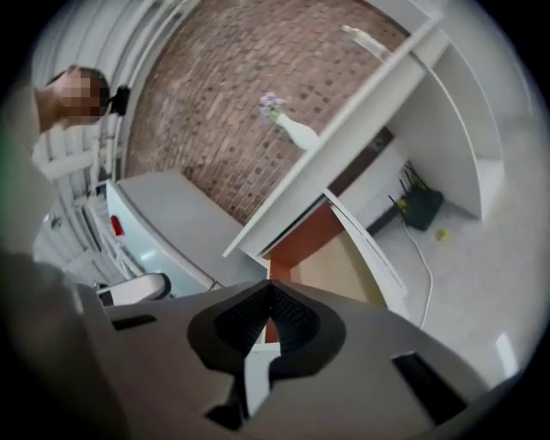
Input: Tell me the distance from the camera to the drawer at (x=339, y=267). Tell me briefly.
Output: 31.4 cm, roughly.
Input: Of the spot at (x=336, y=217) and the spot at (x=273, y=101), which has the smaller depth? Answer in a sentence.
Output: The closer one is the spot at (x=336, y=217).
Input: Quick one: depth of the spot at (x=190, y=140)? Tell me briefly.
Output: Somewhere near 83.1 cm.
